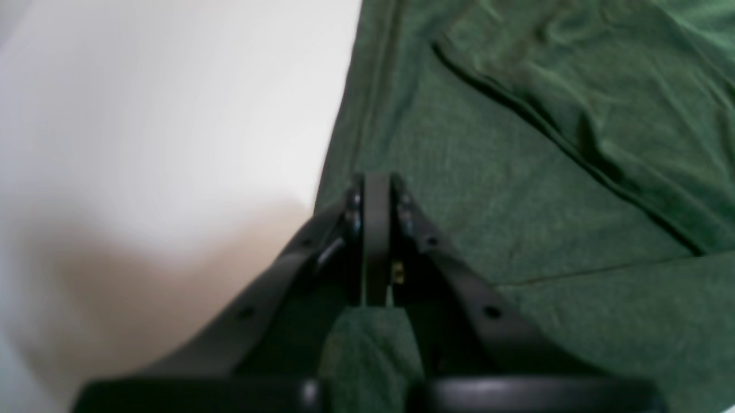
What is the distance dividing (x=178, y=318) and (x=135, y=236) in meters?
0.051

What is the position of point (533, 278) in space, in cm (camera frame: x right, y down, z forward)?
(7.9, 3.4, 15.4)

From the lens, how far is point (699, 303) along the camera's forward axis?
0.146 m

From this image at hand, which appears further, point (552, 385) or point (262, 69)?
point (262, 69)

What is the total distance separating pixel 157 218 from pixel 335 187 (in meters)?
0.098

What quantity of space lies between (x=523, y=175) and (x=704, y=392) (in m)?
0.124

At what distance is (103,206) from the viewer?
0.173 metres

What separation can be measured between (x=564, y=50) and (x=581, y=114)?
0.043 m

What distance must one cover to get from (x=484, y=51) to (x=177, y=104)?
18.4 cm

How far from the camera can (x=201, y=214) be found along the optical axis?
0.166m

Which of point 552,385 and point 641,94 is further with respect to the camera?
point 641,94

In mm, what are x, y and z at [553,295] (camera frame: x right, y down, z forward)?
(88, 42, 152)

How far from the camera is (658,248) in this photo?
154 millimetres

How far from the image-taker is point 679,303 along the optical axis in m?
0.146

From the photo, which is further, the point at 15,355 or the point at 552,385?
the point at 15,355

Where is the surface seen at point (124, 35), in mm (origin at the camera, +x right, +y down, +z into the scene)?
(-158, -111, 195)

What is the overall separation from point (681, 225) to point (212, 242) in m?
0.242

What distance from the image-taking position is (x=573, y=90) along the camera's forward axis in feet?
0.581

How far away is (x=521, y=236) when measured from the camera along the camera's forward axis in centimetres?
15.8

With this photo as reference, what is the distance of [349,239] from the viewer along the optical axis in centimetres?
9.4

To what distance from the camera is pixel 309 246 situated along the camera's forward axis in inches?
3.31
